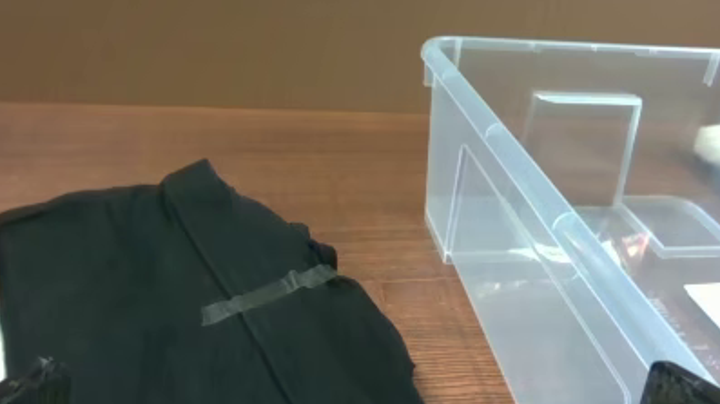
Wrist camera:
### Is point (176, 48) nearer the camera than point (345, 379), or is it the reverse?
Point (345, 379).

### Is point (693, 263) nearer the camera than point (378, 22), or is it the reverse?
Point (693, 263).

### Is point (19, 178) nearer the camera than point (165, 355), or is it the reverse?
Point (165, 355).

